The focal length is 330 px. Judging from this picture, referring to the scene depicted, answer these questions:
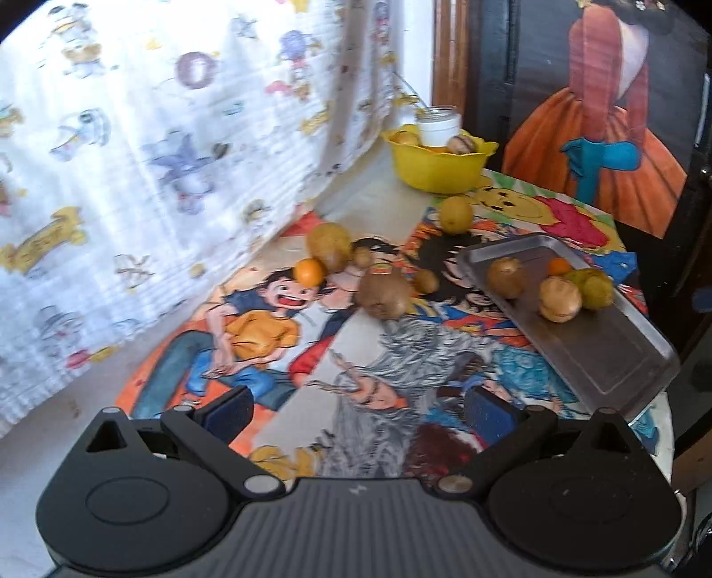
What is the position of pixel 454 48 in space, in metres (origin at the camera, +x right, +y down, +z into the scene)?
(0.198, -0.540, 0.506)

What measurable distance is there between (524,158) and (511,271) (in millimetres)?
660

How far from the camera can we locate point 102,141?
148mm

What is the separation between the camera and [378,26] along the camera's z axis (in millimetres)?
396

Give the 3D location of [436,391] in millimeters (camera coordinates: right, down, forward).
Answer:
(66, 70, 271)

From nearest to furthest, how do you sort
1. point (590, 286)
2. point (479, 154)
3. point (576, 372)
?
point (576, 372) → point (590, 286) → point (479, 154)

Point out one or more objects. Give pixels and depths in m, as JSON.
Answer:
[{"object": "yellow bowl", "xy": [438, 167], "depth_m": 0.509}, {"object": "white jar", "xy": [438, 125], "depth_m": 0.486}, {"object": "metal tray", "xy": [614, 351], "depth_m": 0.293}, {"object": "small orange", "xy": [559, 266], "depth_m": 0.375}, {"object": "patterned white curtain", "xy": [156, 134], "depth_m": 0.180}]

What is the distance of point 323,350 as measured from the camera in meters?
0.31

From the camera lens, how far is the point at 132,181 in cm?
18.1

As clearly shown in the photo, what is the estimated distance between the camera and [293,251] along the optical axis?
1.408ft

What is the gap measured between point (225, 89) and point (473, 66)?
0.79 metres

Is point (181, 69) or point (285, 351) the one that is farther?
point (285, 351)

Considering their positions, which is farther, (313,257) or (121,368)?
(313,257)

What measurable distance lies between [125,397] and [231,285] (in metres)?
0.18

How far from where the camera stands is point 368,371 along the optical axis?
0.29 m

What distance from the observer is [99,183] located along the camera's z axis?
15.9 centimetres

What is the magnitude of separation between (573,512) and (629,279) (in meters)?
0.51

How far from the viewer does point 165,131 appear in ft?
0.61
